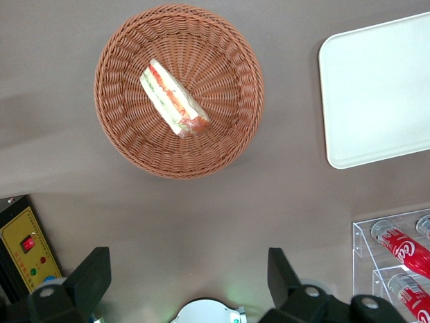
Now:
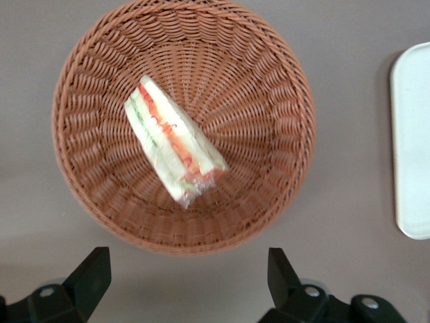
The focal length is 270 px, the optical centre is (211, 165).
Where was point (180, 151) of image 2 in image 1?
[178, 106]
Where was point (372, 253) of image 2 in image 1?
[311, 180]
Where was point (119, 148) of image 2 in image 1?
[136, 109]
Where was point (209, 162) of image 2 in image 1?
[195, 113]
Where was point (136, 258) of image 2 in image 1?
[149, 187]
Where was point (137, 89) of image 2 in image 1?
[148, 67]
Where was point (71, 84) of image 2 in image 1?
[106, 65]
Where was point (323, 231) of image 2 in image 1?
[277, 165]
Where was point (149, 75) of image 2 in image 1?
[155, 58]
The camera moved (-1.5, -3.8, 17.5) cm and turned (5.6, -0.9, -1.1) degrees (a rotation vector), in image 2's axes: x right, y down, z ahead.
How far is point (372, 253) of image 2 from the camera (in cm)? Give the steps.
In image 1: (311, 180)
Lens distortion: small
Corrected for the turn = (311, 180) rotated by (-5.6, 0.9, 1.1) degrees = (316, 209)
Disparity in x = 316 - 372 = -56 px
Pixels from centre = 316 - 211 = 105 px
Depth = (focal length * move right - pixels from centre * move ahead) / disparity = (270 * (-1.5) - 105 * 17.5) / (-56) = (-405 - 1837.5) / (-56) = -2242.5 / (-56) = 40.0 cm
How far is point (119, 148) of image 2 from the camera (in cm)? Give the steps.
In image 1: (136, 109)
Lens distortion: small
Corrected for the turn = (136, 109) rotated by (-5.6, 0.9, 1.1) degrees = (142, 135)
Disparity in x = 142 - 119 = 23 px
Pixels from centre = 142 - 211 = -69 px
Depth = (focal length * move right - pixels from centre * move ahead) / disparity = (270 * (-1.5) - (-69) * 17.5) / 23 = (-405 - (-1207.5)) / 23 = 802.5 / 23 = 34.9 cm
